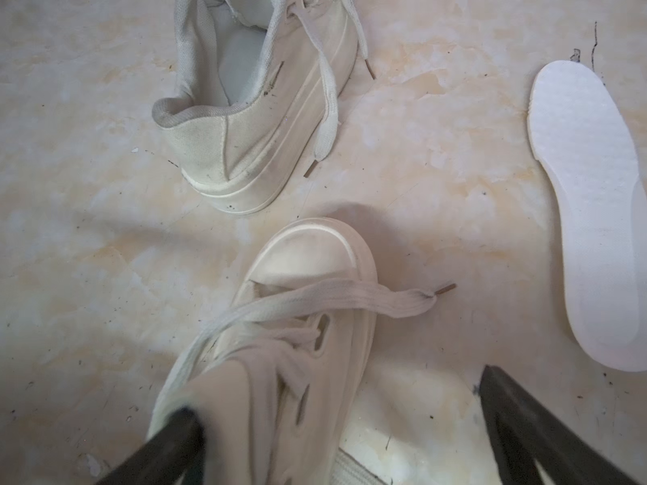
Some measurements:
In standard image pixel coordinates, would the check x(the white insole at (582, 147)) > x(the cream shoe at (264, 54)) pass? yes
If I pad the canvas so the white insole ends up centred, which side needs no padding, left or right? left
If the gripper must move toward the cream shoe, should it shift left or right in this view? left
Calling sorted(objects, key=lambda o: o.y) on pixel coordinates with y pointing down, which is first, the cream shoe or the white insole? the cream shoe
